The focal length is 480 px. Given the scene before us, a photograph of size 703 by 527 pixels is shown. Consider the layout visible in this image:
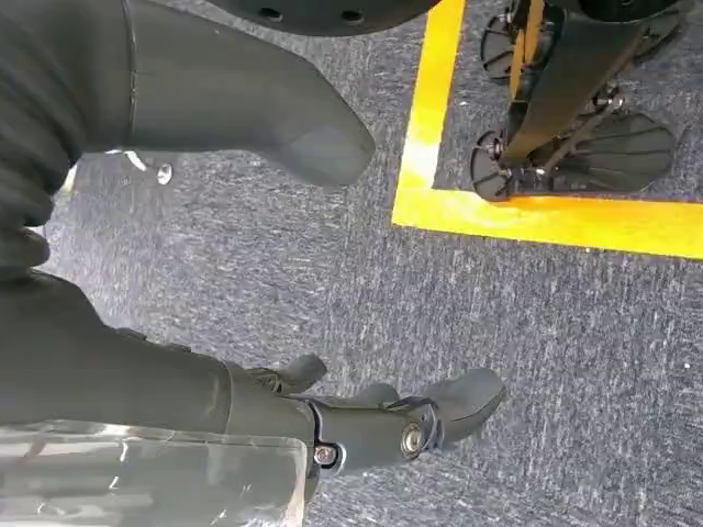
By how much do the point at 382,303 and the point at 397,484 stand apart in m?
0.269

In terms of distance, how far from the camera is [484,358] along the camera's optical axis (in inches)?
25.16

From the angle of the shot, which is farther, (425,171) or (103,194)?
(103,194)

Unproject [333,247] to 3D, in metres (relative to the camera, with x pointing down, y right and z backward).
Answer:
(-0.027, -0.030, -0.820)

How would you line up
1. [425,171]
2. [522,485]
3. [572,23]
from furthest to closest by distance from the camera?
[425,171] > [522,485] > [572,23]

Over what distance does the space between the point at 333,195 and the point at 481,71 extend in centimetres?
31.2

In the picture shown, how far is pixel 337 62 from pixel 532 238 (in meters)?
0.493

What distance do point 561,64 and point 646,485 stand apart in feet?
1.549

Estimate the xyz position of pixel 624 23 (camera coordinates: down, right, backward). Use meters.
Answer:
(-0.136, 0.154, -0.259)

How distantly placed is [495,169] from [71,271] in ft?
3.999

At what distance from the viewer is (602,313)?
1.835ft

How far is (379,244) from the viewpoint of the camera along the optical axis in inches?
30.13

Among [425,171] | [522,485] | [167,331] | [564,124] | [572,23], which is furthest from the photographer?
[167,331]

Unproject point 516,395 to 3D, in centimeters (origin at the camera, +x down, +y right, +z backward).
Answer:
(17.3, 21.6, -60.8)

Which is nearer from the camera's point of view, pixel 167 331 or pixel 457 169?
pixel 457 169

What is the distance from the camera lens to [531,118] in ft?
1.311

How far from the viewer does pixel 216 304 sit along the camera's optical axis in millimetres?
982

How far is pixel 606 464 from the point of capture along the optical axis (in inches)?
21.10

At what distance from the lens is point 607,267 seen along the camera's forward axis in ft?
1.845

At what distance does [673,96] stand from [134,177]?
114.9 centimetres

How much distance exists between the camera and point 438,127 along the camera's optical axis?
2.382ft

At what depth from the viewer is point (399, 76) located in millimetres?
784

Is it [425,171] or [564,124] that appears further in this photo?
[425,171]
